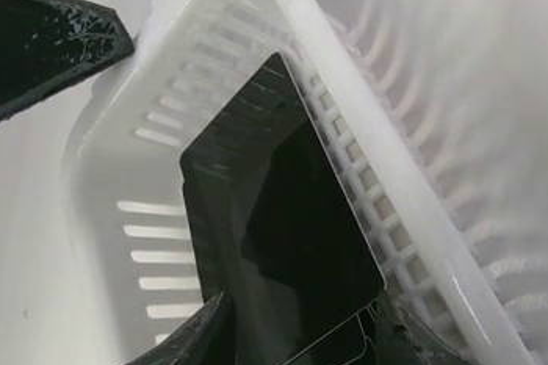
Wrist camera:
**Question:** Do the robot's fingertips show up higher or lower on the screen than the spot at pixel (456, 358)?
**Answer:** higher

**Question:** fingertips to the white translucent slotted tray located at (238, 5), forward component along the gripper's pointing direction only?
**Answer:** 7.3cm

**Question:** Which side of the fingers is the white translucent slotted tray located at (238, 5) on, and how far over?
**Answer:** left by 1.8cm

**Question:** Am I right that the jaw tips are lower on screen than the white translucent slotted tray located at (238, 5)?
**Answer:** yes

